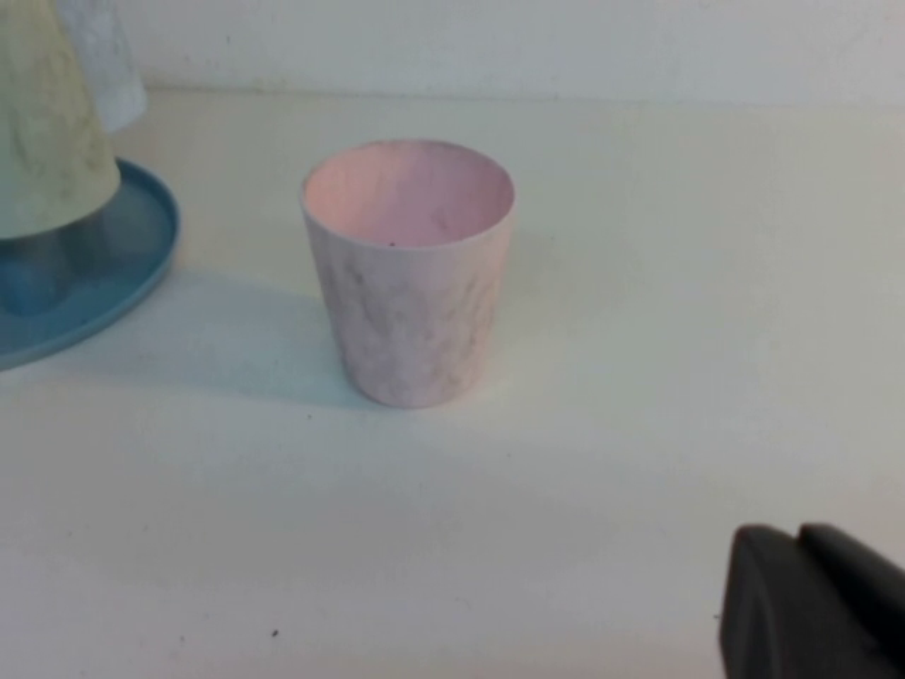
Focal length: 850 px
(1) I'm about to grab the pink cup. How wide is it (millimeters)?
Solution: About 69 millimetres.
(2) What is the true length of the pink cup, not its size in pixels (millimeters)?
Solution: About 110 millimetres.
(3) Quick one: depth of the pink cup (millimeters)?
Solution: About 370 millimetres.
